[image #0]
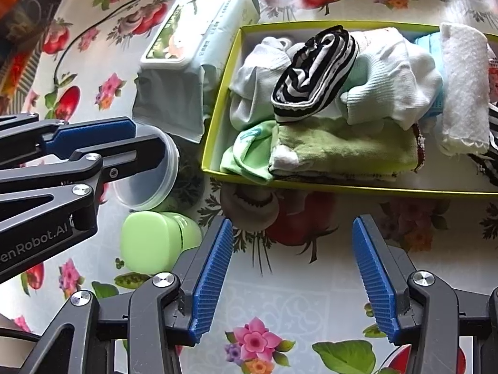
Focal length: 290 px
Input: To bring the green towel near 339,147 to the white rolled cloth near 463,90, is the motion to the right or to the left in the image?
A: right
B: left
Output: A
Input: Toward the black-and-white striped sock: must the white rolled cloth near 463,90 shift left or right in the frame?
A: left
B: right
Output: A
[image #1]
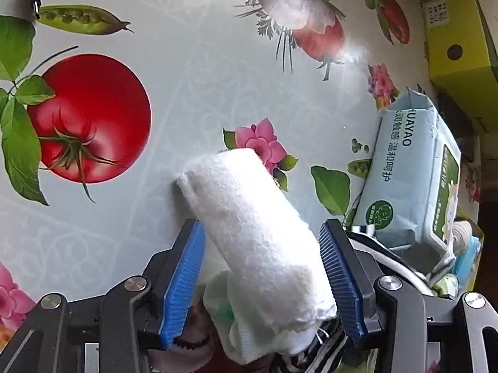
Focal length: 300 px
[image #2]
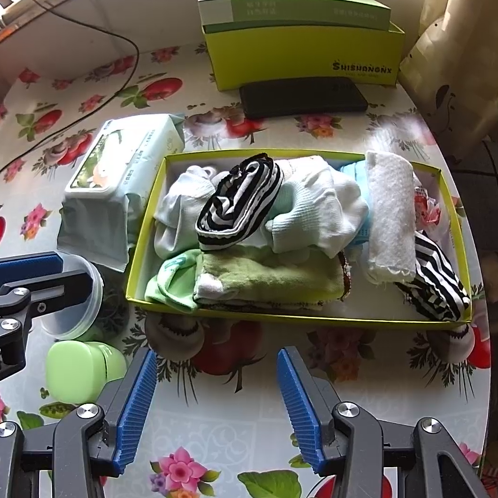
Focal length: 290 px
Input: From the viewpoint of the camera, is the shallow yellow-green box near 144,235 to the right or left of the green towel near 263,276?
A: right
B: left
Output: B
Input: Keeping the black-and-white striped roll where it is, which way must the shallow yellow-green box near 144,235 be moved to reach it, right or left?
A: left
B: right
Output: B
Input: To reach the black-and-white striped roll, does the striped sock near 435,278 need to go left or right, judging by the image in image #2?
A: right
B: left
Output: B
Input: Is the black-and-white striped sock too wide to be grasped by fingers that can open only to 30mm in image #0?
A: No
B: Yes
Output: B
